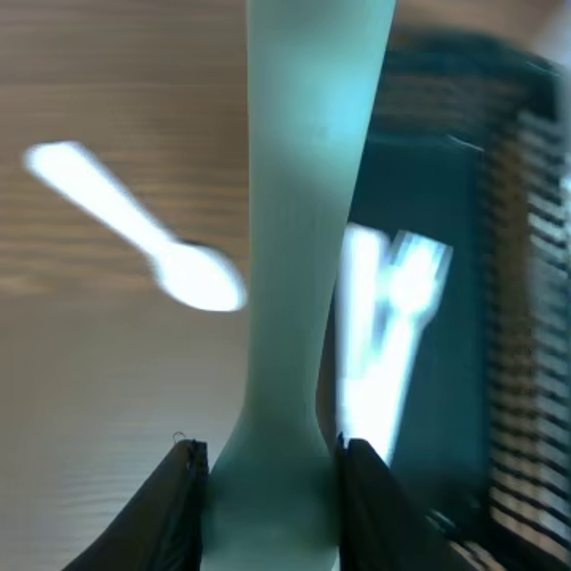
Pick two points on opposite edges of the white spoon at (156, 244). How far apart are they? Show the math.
Real size ≈ 17.3 cm
Endpoints: (32, 147), (238, 308)
Apparent size = √((238 − 32)² + (308 − 147)²) = 261 px
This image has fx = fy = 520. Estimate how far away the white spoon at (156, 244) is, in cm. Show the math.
Depth = focal length × real size / apparent size = 520 × 17.3 / 261 = 34.5 cm
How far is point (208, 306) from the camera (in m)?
0.334
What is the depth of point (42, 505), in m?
0.317
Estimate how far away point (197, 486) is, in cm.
8.5
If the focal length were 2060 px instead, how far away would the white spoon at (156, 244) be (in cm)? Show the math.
Depth = focal length × real size / apparent size = 2060 × 17.3 / 261 = 136.5 cm
